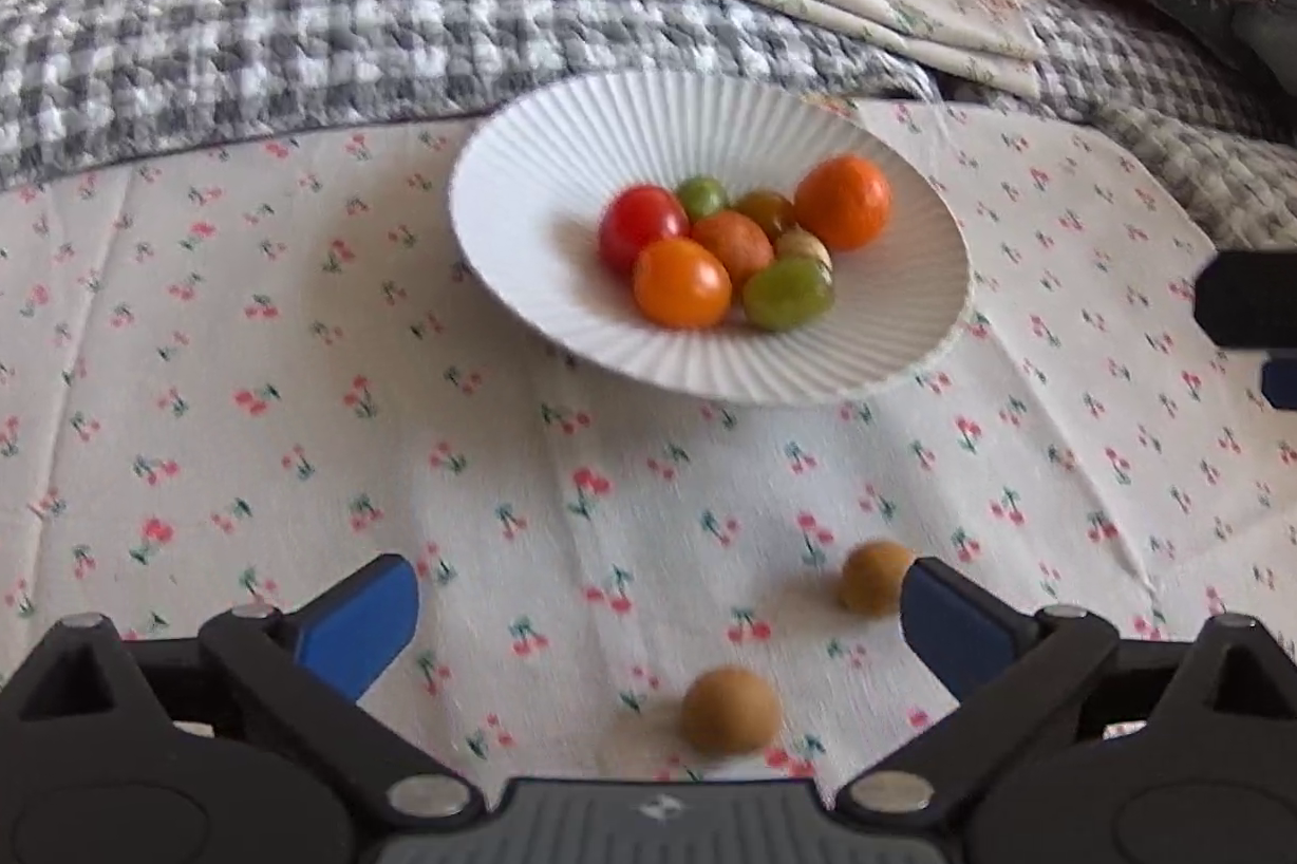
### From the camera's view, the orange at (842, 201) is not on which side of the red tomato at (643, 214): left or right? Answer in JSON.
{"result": "left"}

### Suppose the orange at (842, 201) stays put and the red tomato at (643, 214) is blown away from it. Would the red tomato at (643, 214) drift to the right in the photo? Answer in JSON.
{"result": "no"}

